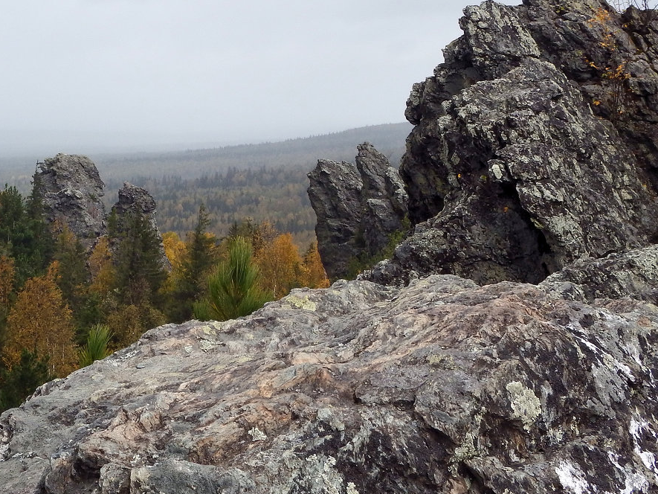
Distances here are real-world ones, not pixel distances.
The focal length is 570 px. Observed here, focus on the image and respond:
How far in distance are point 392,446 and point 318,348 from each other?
1.92m

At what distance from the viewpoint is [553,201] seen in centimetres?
1051

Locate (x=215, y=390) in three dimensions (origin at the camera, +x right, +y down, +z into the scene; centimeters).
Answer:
(-99, 125, 486)

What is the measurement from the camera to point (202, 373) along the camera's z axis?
5.50 meters

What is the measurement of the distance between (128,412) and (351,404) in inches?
68.2

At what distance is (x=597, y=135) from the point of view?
12.0 metres

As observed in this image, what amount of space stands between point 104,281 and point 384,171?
27470 millimetres

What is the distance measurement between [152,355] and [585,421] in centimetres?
454

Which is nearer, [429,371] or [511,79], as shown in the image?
[429,371]

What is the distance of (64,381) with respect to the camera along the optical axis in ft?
20.2

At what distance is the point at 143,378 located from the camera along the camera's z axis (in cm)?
583

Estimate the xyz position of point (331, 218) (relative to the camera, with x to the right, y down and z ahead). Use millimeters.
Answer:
(151, -2533, 51002)

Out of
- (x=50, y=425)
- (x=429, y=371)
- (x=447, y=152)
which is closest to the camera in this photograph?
(x=429, y=371)

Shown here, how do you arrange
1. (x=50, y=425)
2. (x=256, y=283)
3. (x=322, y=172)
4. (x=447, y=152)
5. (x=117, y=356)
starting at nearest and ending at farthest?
(x=50, y=425)
(x=117, y=356)
(x=256, y=283)
(x=447, y=152)
(x=322, y=172)

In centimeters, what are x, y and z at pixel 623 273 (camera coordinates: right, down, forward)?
(373, 34, 760)

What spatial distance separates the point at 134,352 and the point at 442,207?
947cm

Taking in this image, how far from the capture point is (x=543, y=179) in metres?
10.7

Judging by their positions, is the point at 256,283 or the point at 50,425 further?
the point at 256,283

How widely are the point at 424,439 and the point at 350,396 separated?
66 centimetres

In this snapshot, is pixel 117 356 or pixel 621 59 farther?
pixel 621 59

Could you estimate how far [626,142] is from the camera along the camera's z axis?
1253cm

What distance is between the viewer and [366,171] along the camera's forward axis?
51.6 m

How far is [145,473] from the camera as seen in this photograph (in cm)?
338
